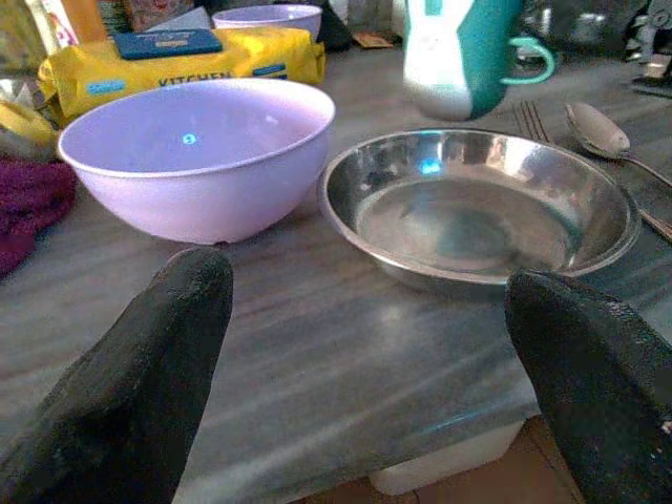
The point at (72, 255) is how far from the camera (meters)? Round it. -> 0.21
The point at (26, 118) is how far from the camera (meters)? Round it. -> 0.25
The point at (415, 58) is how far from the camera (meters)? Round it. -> 0.27
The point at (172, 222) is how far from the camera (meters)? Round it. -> 0.18
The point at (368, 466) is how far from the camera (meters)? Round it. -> 0.13
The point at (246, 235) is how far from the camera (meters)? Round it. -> 0.20
